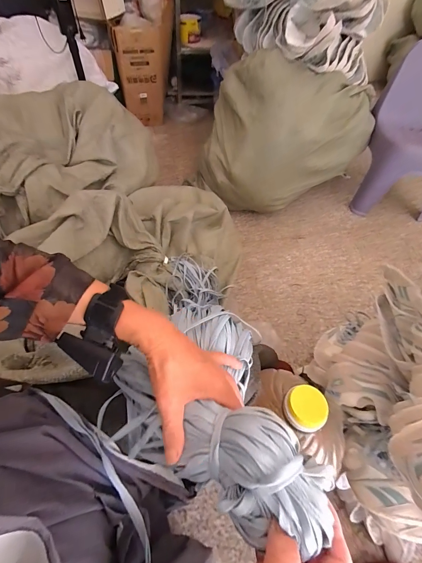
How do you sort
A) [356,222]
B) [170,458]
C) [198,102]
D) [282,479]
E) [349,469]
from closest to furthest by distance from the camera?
[282,479] < [170,458] < [349,469] < [356,222] < [198,102]

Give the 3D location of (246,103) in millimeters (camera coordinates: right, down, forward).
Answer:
(115, -594, 880)

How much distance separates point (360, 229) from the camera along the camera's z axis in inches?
47.10

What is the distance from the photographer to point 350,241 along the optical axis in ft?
3.81

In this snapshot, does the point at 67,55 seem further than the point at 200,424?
Yes

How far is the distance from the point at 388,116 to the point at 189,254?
3.422ft

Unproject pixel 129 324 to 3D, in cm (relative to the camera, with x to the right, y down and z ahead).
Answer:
(-8.7, 4.3, 28.8)

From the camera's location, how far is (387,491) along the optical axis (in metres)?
0.50

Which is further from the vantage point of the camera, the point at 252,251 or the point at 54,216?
the point at 252,251

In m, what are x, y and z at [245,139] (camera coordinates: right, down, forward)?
(0.121, -0.513, 0.958)

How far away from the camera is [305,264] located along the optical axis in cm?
107.7

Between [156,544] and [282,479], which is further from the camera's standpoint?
[156,544]

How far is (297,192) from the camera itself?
43.48 inches

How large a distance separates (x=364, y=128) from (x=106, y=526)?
136.0 cm

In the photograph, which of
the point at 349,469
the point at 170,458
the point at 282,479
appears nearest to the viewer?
the point at 282,479

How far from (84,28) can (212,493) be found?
6.024 ft

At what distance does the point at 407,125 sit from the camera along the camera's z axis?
1100 mm

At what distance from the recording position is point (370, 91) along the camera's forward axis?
3.399 feet

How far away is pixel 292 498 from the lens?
0.750ft

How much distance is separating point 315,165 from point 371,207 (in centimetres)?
37.7

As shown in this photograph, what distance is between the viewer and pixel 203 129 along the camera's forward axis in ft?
5.05

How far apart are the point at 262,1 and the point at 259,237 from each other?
76.0cm

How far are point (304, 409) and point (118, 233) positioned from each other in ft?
1.93
